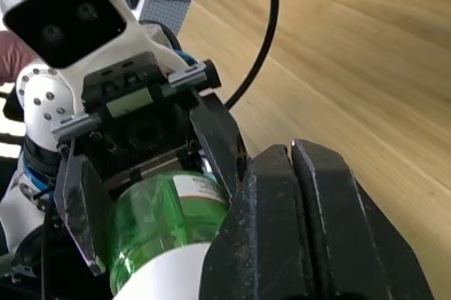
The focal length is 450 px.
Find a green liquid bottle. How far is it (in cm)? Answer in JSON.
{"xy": [167, 212], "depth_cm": 14.3}
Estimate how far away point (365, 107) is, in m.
0.35
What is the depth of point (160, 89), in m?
0.20
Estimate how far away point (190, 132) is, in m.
0.21
